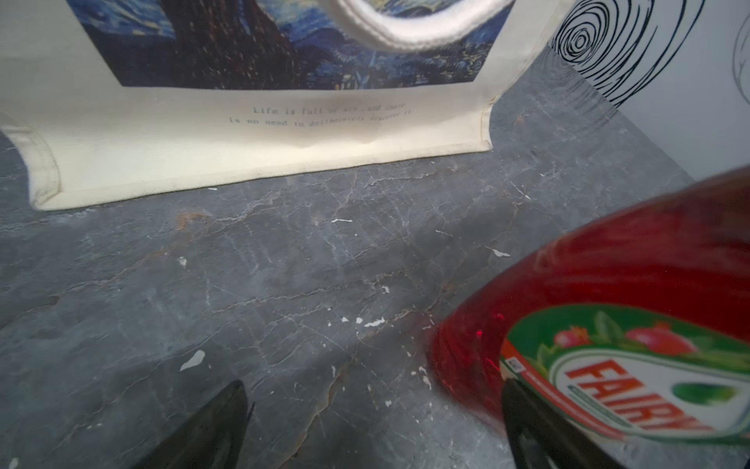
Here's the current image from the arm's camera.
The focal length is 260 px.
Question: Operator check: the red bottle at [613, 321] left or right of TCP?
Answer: right

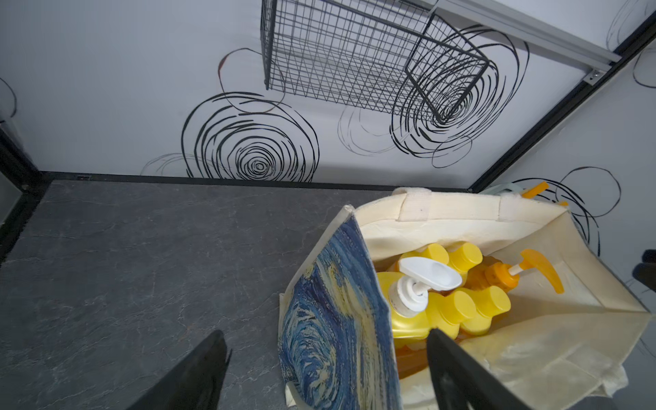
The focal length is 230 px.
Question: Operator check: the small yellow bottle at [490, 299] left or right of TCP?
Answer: right

